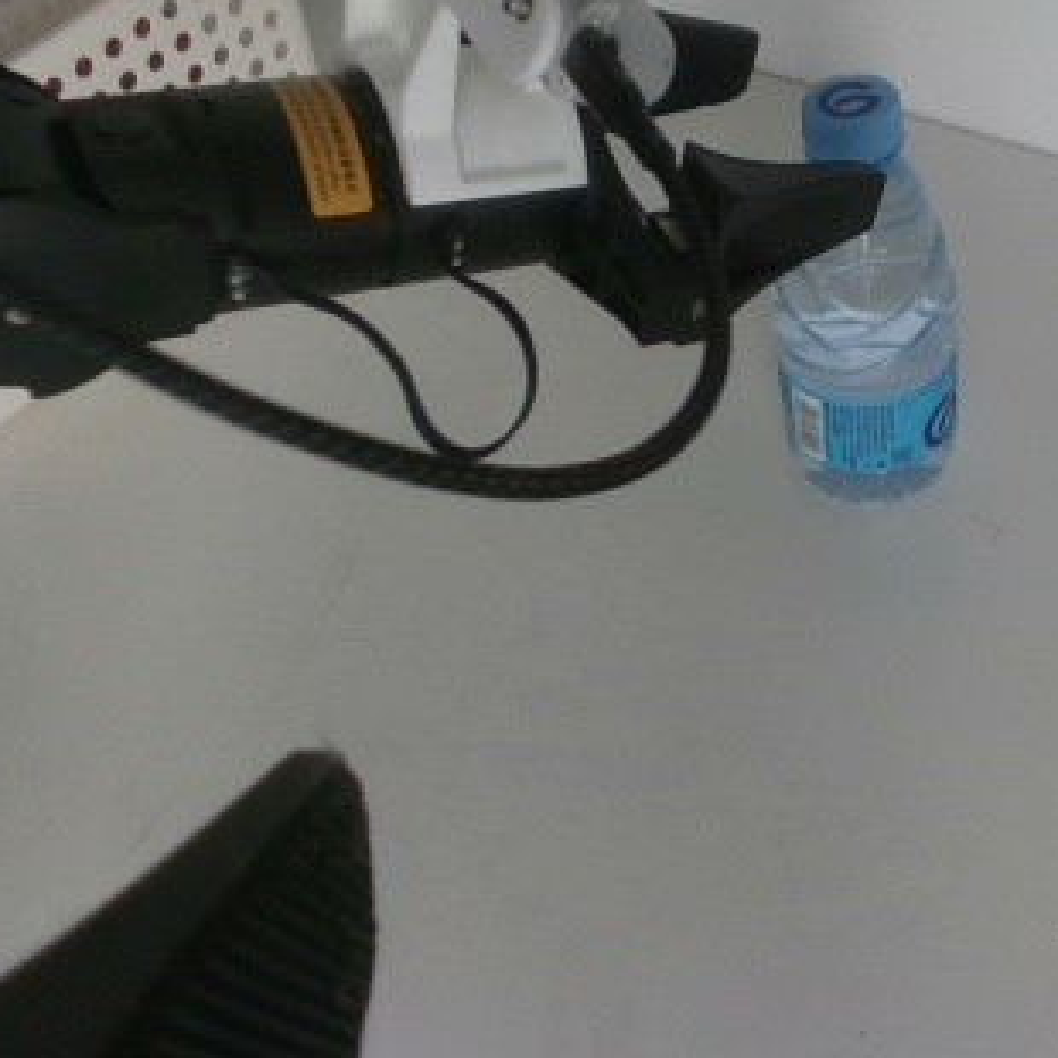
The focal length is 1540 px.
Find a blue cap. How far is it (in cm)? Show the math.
Location: (851, 104)
Edge pixels: (803, 119), (902, 119)
Size in pixels = 902 - 803 = 99 px
True size ~ 3.1 cm
Depth = focal length * true size / size in pixels = 1540 * 3.1 / 99 = 48.2 cm
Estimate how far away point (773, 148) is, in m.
0.749
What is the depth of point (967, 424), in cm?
61.4
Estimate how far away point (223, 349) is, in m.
0.696
